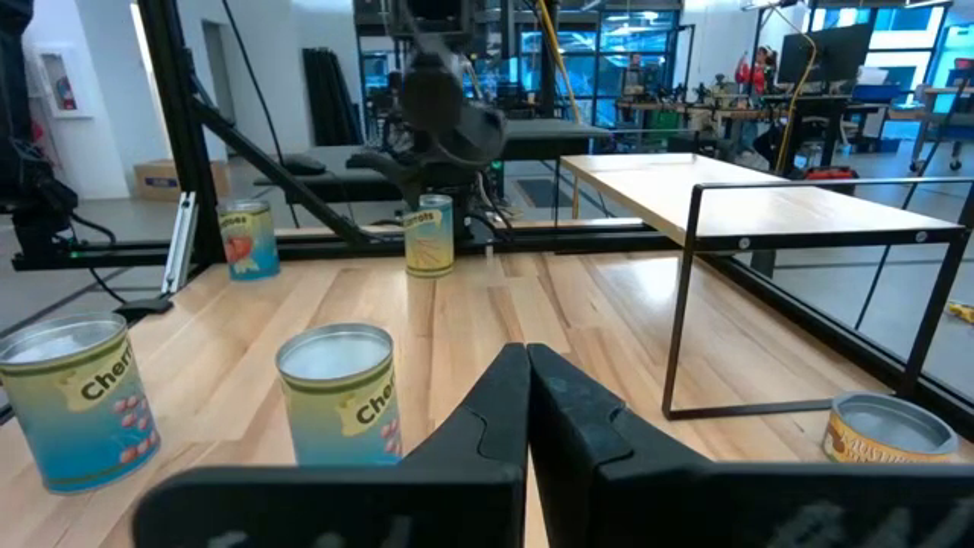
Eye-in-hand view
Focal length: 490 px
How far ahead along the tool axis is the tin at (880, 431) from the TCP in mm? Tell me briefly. Around 172 millimetres to go.
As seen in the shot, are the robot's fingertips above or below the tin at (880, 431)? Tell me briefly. In the shot, the robot's fingertips are above the tin at (880, 431).
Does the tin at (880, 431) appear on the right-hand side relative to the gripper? yes
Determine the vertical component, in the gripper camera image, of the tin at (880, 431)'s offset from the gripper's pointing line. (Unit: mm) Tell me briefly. About 153 millimetres down.
